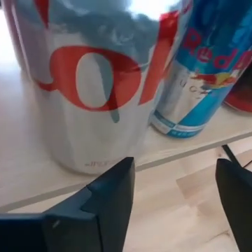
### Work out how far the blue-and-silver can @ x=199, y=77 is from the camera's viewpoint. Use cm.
12.7 cm

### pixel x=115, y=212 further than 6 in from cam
no

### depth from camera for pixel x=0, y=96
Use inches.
6.9 in

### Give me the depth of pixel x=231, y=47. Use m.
0.110 m

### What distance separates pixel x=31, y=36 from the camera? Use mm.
79 mm

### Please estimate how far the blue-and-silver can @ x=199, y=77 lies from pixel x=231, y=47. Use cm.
2.4 cm

